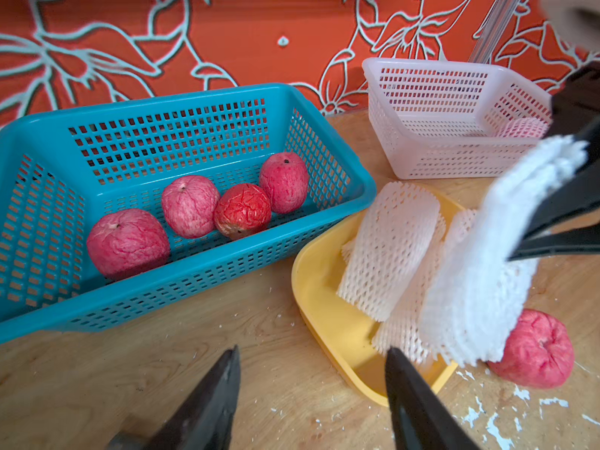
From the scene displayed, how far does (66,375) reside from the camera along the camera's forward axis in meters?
0.250

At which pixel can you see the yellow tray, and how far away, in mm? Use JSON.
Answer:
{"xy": [321, 296], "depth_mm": 301}

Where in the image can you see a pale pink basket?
[435,65]

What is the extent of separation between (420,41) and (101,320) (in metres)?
0.740

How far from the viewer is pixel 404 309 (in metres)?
0.250

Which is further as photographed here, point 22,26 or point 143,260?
point 22,26

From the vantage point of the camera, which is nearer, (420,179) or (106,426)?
(106,426)

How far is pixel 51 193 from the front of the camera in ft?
0.973

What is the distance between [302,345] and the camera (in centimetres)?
27.4

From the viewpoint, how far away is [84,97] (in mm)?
375

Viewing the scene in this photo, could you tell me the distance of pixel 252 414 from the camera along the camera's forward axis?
238 millimetres

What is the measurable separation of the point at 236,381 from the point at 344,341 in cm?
20.3

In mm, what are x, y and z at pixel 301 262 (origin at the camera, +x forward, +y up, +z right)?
(260, -36, 3)

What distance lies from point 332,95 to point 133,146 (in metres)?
0.399

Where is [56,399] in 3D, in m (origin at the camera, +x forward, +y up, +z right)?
(0.240, -0.144, -0.215)

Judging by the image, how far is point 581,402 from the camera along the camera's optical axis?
25.2cm

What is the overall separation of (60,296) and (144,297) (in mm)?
90

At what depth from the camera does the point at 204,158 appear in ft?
1.346

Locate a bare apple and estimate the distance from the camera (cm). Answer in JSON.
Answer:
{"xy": [540, 351], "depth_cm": 22.0}

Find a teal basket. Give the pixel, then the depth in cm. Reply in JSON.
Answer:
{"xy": [166, 104], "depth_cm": 34.2}

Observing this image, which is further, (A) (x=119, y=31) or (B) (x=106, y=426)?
(A) (x=119, y=31)
